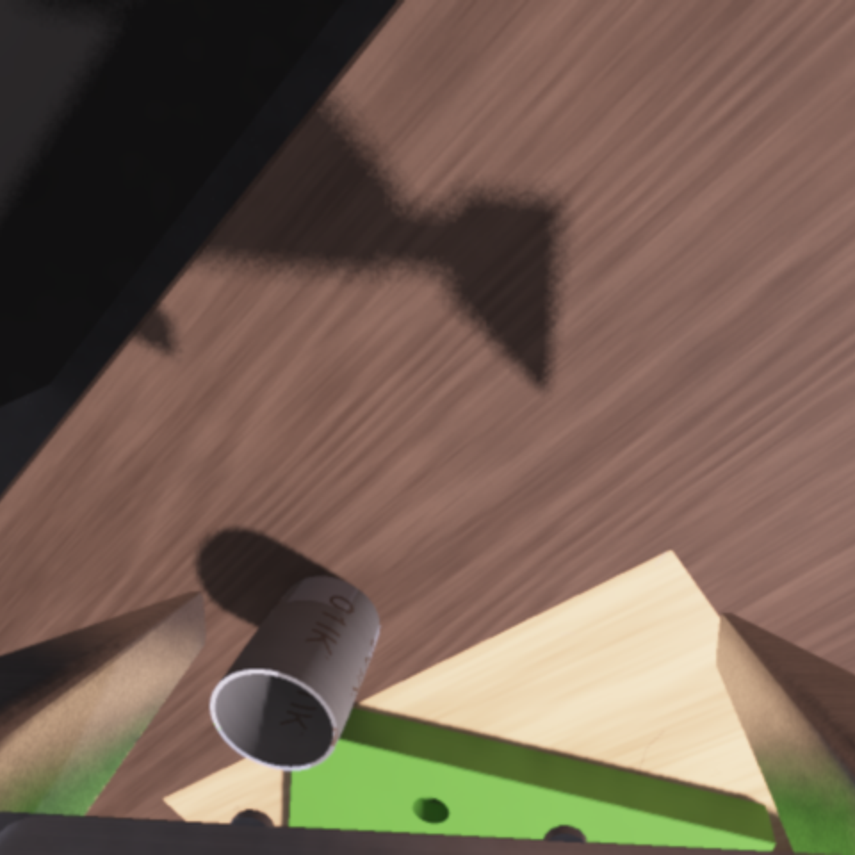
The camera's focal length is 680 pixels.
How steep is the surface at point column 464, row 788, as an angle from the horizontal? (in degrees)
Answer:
0°
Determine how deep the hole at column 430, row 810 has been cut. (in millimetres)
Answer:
9 millimeters
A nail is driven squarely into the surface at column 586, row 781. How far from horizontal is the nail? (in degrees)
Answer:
0°
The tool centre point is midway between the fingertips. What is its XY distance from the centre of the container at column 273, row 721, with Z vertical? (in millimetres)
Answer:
96 millimeters
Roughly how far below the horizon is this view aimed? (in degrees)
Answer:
63°
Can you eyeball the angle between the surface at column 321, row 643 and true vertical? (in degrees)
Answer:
1°
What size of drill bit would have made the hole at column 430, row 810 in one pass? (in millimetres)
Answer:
15 millimeters
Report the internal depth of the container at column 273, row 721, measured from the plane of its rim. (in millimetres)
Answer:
41 millimeters
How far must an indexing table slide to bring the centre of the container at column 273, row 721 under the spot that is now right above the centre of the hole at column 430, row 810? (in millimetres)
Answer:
83 millimeters
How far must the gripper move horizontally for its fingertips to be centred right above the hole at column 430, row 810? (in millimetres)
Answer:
147 millimeters
